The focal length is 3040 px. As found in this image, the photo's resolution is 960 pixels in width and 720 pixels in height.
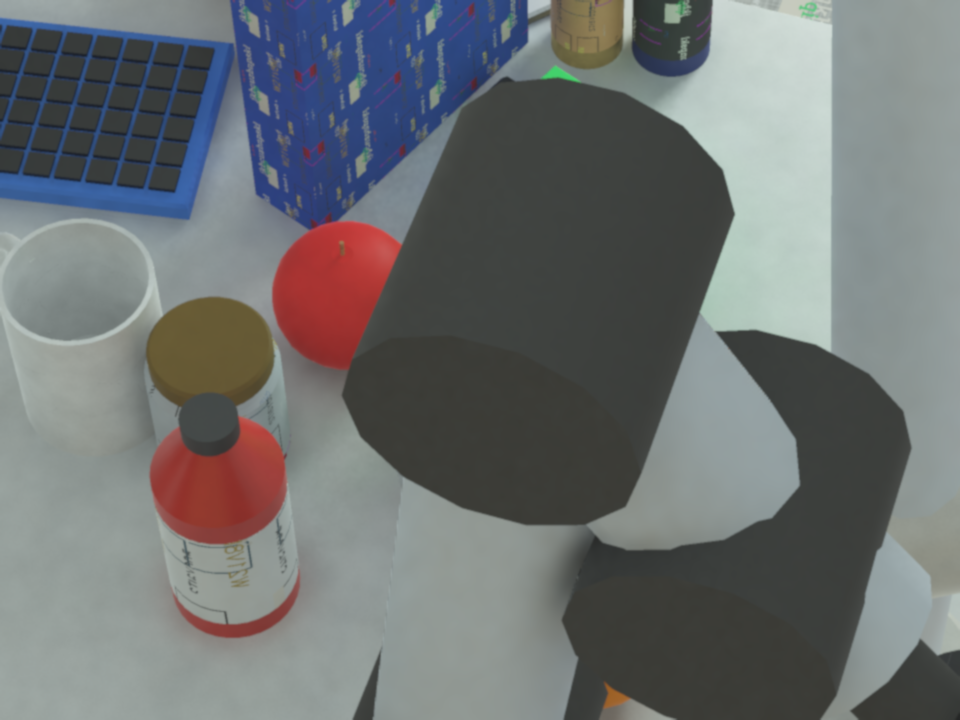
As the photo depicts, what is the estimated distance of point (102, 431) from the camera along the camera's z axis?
167.5 cm

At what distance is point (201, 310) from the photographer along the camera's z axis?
5.352 feet

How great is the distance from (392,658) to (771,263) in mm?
552

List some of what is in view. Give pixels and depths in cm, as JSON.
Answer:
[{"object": "mug", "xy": [76, 303], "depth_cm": 171.1}]

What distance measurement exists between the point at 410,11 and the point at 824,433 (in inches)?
24.45

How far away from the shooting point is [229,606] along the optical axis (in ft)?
5.241

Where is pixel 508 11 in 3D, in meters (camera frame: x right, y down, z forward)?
(0.017, -0.209, 1.818)

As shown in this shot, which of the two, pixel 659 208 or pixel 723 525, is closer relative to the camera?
pixel 659 208

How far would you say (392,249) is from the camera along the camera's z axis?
168.7cm

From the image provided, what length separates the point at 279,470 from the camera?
1.549 meters

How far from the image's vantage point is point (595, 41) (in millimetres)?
1829

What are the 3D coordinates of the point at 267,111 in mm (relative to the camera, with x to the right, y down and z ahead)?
(-120, -140, 1716)

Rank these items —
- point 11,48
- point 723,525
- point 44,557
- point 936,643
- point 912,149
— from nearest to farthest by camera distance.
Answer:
point 723,525 → point 912,149 → point 936,643 → point 44,557 → point 11,48

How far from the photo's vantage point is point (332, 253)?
1.675 meters

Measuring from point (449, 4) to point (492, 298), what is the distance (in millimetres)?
754

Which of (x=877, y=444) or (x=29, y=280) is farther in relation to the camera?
(x=29, y=280)

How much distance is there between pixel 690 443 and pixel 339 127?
0.665 metres

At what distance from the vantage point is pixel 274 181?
5.806 feet
